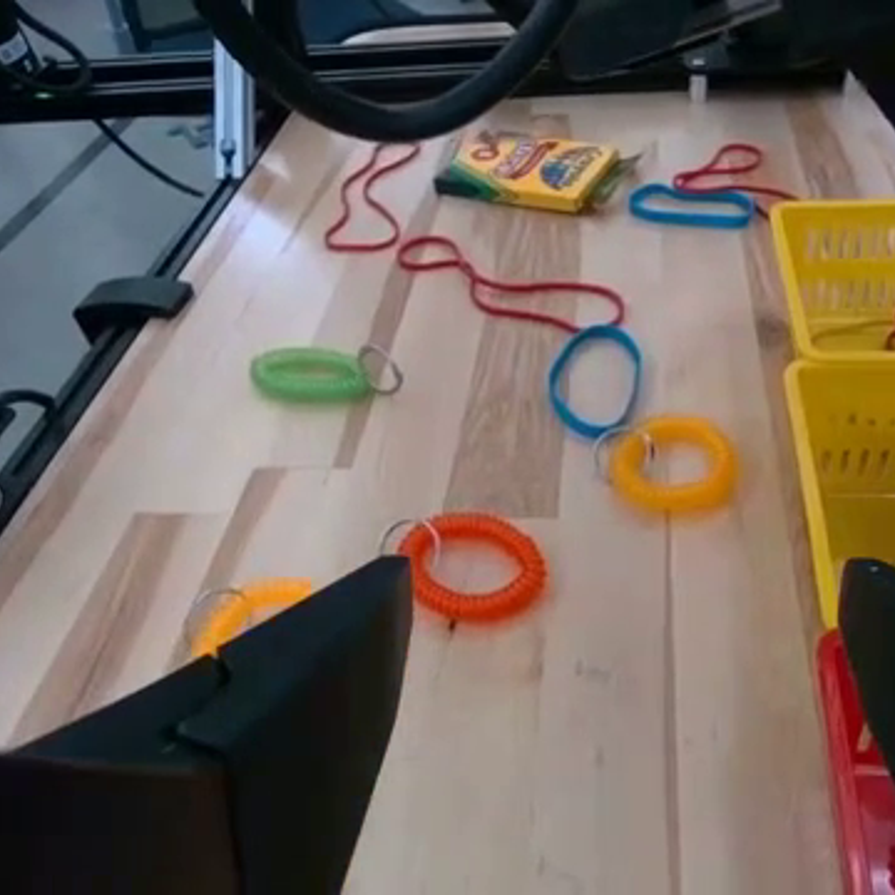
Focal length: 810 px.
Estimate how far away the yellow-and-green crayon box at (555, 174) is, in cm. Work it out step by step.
Actual span ≈ 10.8 cm
Edge pixels: (449, 159), (616, 183)
Span in the image = √((616 - 449)² + (183 - 159)²) = 169 px
Distance = focal length × actual span / span in the image = 810 × 10.8 / 169 = 51.8 cm
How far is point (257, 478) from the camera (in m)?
0.344
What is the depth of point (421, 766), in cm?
25.0
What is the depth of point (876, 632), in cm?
9.6
